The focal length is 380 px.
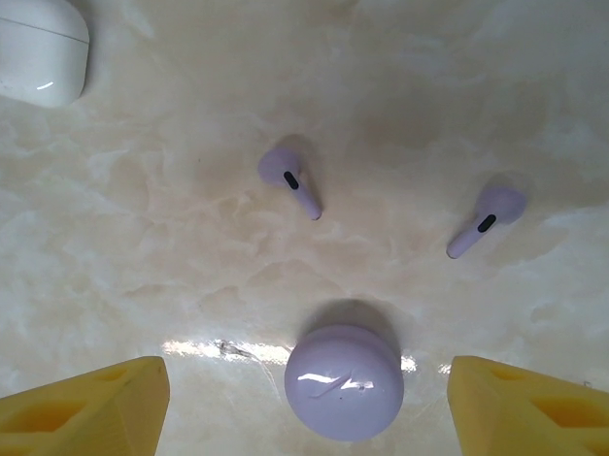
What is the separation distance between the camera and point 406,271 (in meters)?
0.157

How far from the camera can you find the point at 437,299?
15.7cm

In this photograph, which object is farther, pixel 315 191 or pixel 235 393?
pixel 235 393

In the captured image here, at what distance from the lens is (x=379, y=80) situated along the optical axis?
0.484 ft

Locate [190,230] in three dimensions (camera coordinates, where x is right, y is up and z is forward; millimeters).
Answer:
(-51, -1, 173)

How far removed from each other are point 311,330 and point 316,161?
0.074m

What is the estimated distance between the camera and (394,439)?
6.71 inches

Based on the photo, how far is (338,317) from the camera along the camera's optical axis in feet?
0.546

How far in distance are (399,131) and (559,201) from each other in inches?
2.58

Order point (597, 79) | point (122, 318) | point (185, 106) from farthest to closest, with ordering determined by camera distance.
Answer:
1. point (122, 318)
2. point (185, 106)
3. point (597, 79)

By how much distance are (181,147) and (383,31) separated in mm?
95

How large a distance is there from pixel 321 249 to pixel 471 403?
91 mm

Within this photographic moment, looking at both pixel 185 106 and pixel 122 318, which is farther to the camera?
pixel 122 318

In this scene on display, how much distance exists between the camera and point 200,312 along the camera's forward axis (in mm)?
178

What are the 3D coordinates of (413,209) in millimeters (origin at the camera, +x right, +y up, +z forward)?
(44, 8, 153)

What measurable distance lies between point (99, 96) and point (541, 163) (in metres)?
0.186

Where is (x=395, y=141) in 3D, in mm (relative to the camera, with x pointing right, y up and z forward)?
(36, 34, 150)

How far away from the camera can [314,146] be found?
6.16 inches

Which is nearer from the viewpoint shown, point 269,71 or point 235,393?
point 269,71

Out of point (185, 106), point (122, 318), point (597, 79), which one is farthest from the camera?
point (122, 318)

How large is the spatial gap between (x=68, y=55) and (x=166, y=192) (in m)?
0.066

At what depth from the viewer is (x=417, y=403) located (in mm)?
166

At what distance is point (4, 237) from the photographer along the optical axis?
193 millimetres
